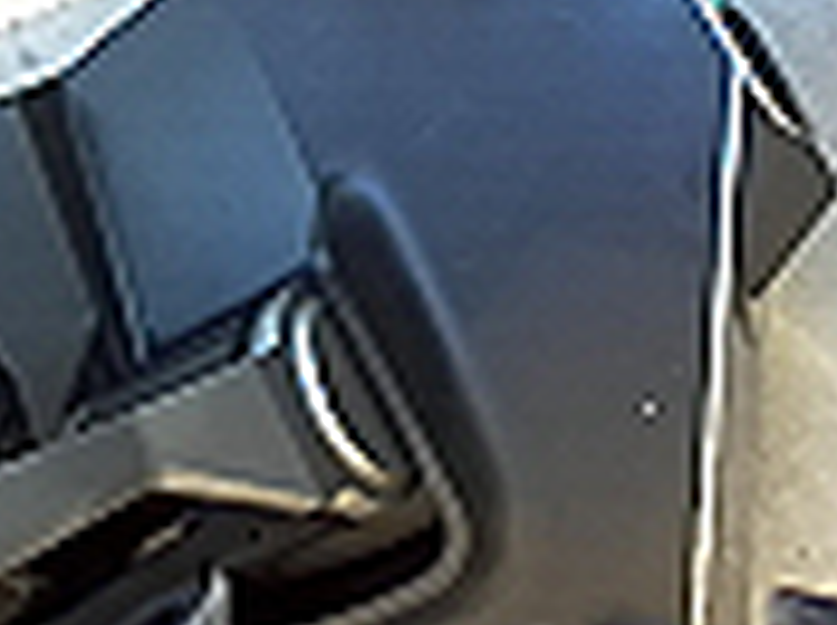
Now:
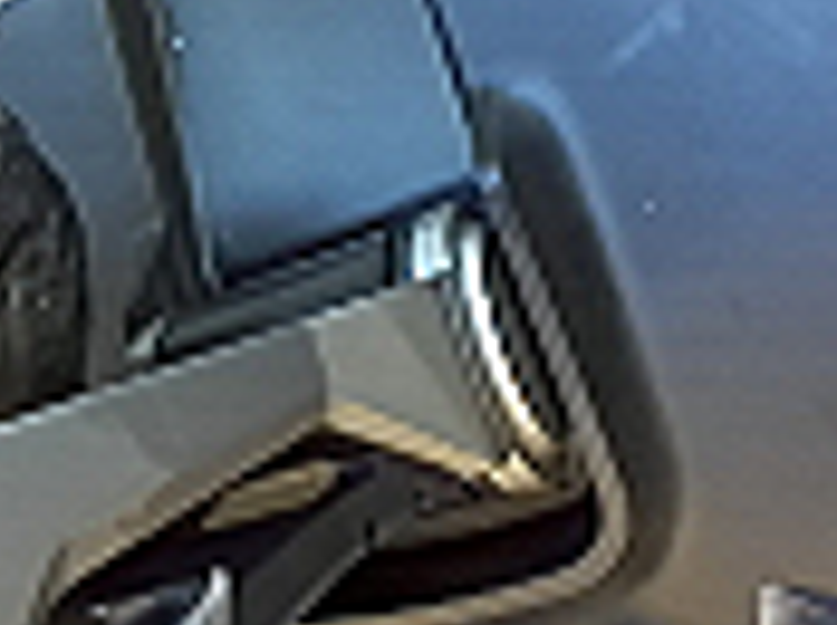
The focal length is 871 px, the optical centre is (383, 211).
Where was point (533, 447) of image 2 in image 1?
[370, 480]
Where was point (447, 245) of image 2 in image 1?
[278, 325]
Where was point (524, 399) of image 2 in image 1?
[352, 441]
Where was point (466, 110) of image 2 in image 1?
[321, 195]
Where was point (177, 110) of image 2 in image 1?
[102, 216]
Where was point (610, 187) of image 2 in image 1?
[429, 252]
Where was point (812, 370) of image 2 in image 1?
[599, 387]
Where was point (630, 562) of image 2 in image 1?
[475, 569]
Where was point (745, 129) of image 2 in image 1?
[524, 192]
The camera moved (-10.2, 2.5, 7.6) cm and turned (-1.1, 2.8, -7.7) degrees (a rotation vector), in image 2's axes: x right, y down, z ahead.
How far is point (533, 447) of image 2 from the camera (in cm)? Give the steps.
In image 1: (370, 480)
Lens distortion: small
Corrected for the turn = (370, 480) rotated by (1.1, -2.8, 7.7) degrees = (293, 456)
Parallax in x = 293 − 533 = -240 px
Pixels from centre = 293 − 383 = -90 px
Depth = (focal length × move right − pixels from centre × move ahead) / parallax = (871 × (-10.2) − (-90) × 7.6) / (-240) = (-8884.2 − (-684)) / (-240) = -8200.2 / (-240) = 34.2 cm
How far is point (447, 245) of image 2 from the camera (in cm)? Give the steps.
In image 1: (278, 325)
Lens distortion: small
Corrected for the turn = (278, 325) rotated by (1.1, -2.8, 7.7) degrees = (222, 291)
Parallax in x = 222 − 447 = -225 px
Pixels from centre = 222 − 383 = -161 px
Depth = (focal length × move right − pixels from centre × move ahead) / parallax = (871 × (-10.2) − (-161) × 7.6) / (-225) = (-8884.2 − (-1223.6)) / (-225) = -7660.6 / (-225) = 34.0 cm
